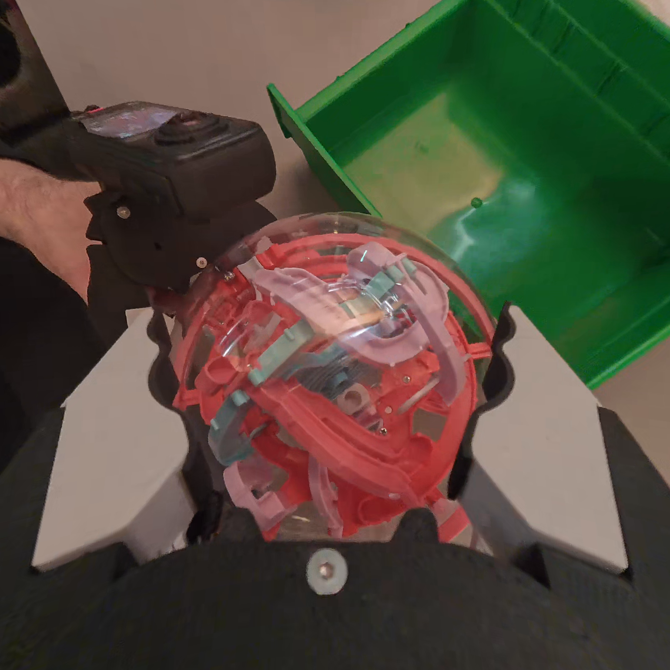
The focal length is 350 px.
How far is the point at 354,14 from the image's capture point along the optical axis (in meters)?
0.357

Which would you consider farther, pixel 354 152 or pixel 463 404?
pixel 354 152

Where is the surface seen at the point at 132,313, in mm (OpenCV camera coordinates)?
(-103, -11, 177)

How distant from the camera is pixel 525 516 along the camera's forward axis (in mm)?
61

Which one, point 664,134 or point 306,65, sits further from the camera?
point 306,65

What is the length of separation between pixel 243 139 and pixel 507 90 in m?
0.314

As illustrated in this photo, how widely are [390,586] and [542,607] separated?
2.0 cm

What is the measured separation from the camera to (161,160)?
0.349 feet

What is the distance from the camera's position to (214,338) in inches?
5.44

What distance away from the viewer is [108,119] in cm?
14.5

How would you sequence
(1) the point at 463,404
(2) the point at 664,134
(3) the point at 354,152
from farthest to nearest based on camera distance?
(3) the point at 354,152 → (2) the point at 664,134 → (1) the point at 463,404

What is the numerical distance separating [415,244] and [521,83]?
265 mm

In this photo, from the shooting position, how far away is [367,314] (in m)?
0.129

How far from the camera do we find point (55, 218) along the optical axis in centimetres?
20.1

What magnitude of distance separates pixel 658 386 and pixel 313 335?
31.0 centimetres

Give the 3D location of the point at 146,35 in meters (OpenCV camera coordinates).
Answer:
(-0.209, -0.333, 0.381)

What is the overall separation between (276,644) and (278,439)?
89 millimetres

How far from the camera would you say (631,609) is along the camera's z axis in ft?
0.166

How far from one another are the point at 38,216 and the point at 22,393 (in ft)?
0.724

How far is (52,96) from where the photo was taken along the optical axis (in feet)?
3.751

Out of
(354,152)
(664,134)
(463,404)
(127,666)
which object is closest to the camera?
(127,666)

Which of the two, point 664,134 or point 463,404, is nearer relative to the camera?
point 463,404

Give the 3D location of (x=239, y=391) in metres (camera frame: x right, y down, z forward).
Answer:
(-0.035, 0.020, 0.127)
